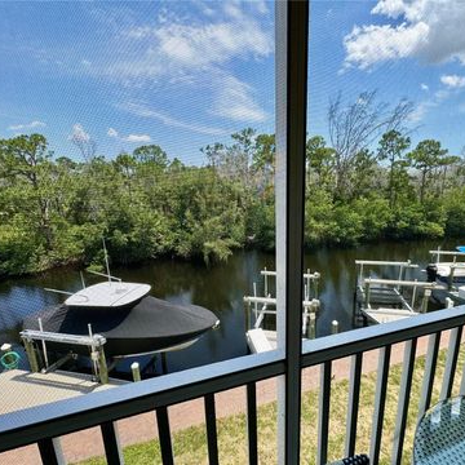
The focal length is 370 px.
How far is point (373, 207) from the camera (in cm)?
217.0
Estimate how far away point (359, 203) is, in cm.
213.7
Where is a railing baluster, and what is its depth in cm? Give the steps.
Position in the image: (353, 403)
Endpoints: (349, 456), (358, 353)
Size in the image = √((358 − 349)² + (456 − 353)²) = 103 px
Actual size ≈ 65.0 cm
Depth = focal length × actual size ÷ size in the image = 370 × 65.0 ÷ 103 = 233.5 cm
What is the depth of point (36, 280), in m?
1.523
